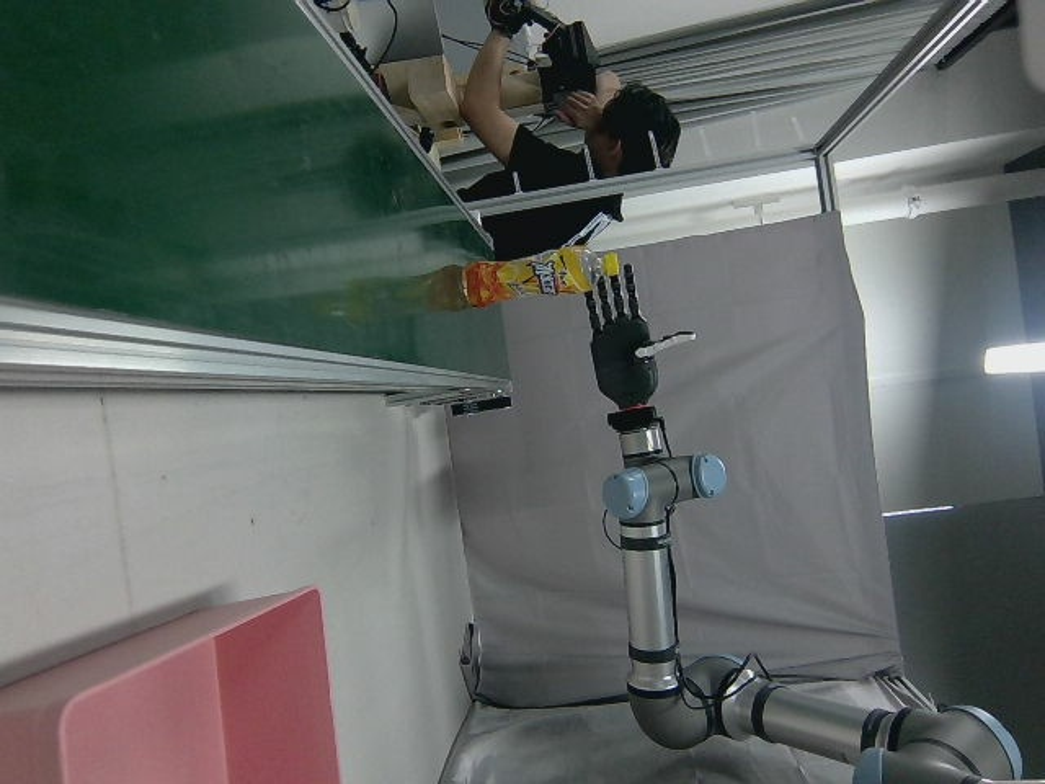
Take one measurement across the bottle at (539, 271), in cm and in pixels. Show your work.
Actual size ≈ 6.3 cm
Opposite edges: (537, 255), (543, 295)
Size in pixels = √((543 − 537)² + (295 − 255)²) = 40 px
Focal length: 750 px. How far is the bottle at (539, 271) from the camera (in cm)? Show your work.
Distance = focal length × actual size ÷ size in pixels = 750 × 6.3 ÷ 40 = 118.1 cm
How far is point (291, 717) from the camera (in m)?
0.657
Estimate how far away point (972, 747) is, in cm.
96.5
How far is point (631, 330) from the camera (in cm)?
134.1
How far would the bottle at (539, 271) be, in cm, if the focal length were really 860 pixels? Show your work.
Distance = focal length × actual size ÷ size in pixels = 860 × 6.3 ÷ 40 = 135.4 cm
